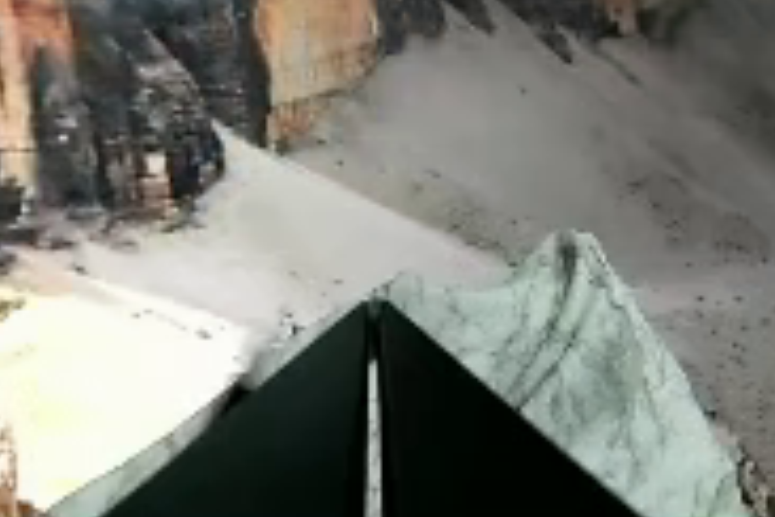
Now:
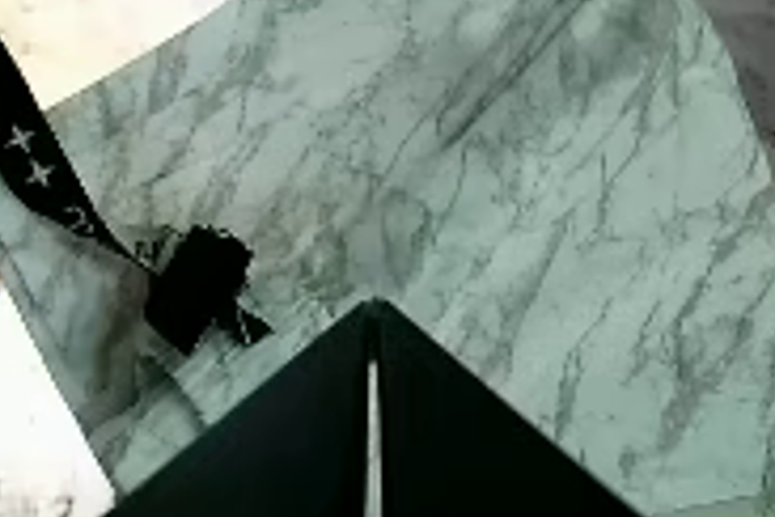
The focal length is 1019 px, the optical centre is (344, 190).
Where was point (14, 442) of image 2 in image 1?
out of view
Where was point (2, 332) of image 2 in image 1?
out of view
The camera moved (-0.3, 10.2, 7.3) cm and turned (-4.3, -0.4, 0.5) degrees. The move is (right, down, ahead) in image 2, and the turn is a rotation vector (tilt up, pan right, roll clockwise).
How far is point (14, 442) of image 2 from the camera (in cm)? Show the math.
In image 1: out of view, so can't triangulate
Estimated depth ≈ 31.5 cm
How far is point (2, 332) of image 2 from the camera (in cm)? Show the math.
In image 1: out of view, so can't triangulate
Estimated depth ≈ 31.3 cm
